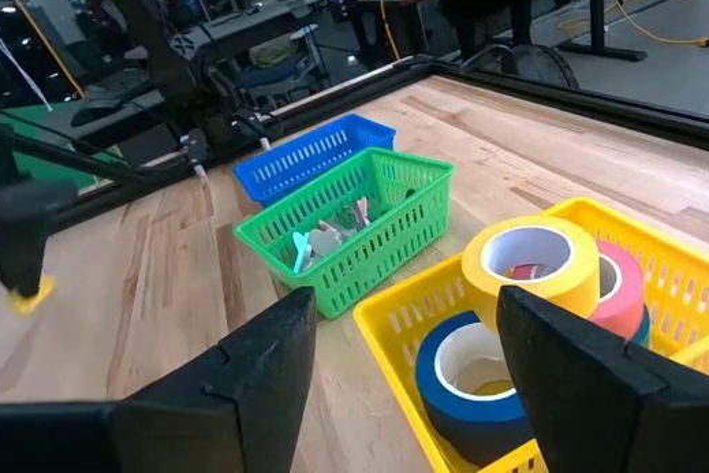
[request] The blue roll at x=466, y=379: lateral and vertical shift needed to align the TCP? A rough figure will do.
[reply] Right: 3 cm and down: 8 cm
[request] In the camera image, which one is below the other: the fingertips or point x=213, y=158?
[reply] The fingertips
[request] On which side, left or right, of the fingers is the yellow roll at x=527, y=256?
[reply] Right
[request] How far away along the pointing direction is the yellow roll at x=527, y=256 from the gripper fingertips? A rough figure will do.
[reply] About 11 cm
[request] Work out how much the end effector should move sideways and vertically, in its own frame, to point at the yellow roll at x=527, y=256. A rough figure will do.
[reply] Right: 7 cm and down: 4 cm
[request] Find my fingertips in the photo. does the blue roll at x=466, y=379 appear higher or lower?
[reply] Lower
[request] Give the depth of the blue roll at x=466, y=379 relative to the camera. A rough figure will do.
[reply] About 21 cm
